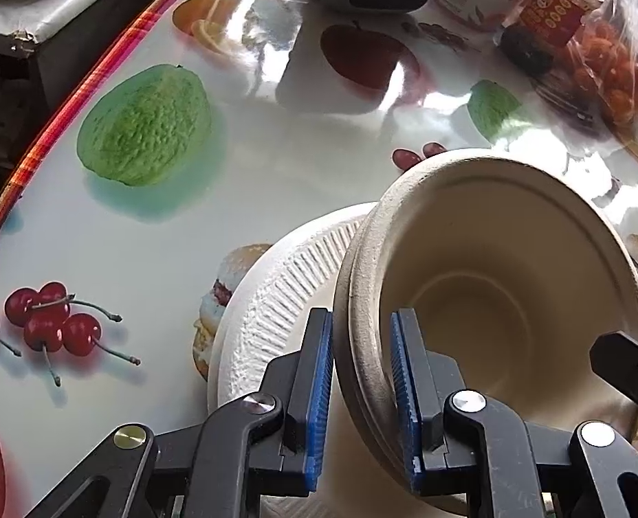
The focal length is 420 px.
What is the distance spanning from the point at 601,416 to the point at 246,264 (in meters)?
0.168

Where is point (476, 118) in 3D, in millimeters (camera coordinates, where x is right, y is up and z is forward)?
(120, 107, 295)

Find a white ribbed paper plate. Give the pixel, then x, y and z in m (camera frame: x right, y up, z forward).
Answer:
(271, 310), at (-0.018, -0.020, 0.159)

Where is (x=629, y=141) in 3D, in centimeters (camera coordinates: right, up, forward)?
(36.1, 13.0, 38.1)

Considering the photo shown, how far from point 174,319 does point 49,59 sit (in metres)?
0.281

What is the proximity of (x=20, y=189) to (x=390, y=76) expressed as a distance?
25.7 cm

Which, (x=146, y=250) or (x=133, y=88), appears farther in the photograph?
(x=133, y=88)

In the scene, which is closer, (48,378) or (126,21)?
(48,378)

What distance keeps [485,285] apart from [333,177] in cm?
10.3

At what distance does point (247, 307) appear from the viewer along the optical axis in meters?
0.155

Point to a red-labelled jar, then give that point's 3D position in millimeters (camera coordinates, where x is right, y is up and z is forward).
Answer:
(553,14), at (221, 229, 306)

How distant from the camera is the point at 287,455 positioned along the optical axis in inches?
2.94

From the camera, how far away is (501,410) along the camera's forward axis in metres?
0.075

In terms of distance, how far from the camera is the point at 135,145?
7.97 inches

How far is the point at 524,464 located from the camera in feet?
0.197

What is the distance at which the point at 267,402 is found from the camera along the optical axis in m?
0.084

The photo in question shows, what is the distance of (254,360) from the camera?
0.149 metres

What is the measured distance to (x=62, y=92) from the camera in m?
0.329

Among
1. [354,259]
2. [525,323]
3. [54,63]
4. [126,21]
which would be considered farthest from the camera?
[126,21]
